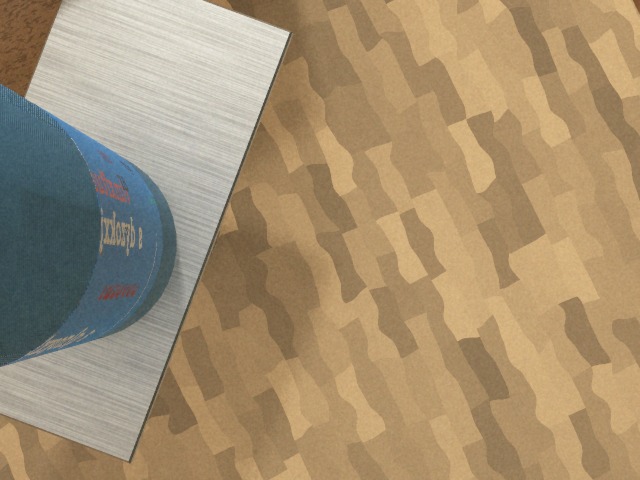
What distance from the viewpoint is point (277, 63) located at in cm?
44.8

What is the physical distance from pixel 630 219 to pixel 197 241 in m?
0.300

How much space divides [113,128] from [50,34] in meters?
0.053

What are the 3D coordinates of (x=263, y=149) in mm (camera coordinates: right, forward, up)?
(-36, 609, 57)

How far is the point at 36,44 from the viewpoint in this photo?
552mm

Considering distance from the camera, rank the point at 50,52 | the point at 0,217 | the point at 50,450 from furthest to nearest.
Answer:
1. the point at 50,450
2. the point at 50,52
3. the point at 0,217

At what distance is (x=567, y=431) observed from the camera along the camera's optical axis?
60.3 cm

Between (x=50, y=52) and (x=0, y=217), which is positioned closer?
(x=0, y=217)

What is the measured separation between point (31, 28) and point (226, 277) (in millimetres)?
187

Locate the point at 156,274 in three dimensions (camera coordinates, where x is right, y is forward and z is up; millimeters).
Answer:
(-68, 403, -14)

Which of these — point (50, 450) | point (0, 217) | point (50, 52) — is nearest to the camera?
point (0, 217)

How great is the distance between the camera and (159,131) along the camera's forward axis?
0.446 m

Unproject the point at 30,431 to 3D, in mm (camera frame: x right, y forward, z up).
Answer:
(-180, 603, -119)

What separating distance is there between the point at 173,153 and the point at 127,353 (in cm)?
9.4

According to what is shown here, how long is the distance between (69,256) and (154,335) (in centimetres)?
19.0

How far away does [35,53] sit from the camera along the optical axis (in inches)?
22.16

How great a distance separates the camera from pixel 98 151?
1.083 feet

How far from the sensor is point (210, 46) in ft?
1.469

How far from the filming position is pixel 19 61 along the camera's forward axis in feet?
1.829

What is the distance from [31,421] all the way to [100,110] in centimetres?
14.6

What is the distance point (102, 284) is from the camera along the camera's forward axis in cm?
30.7

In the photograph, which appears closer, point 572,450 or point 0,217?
point 0,217

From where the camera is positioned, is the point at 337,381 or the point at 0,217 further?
the point at 337,381
